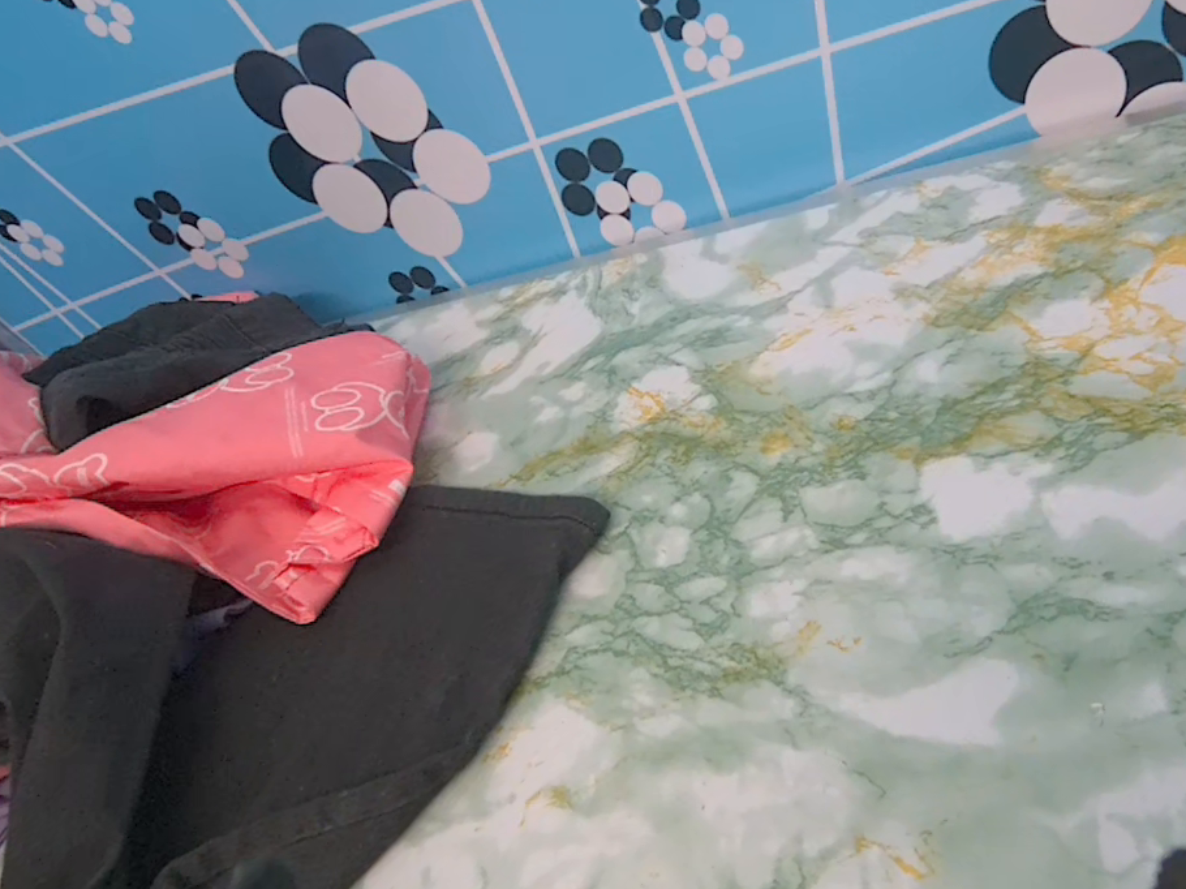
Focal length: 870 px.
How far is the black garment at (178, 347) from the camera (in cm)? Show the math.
True size ≈ 18.6 cm
Edge pixels: (42, 404), (291, 300)
Apparent size = √((291 - 42)² + (404 - 300)²) = 270 px
Depth = focal length · true size / apparent size = 870 · 18.6 / 270 = 59.9 cm
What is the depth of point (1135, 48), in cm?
49.3
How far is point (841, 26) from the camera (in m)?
0.51
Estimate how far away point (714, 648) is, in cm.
36.6
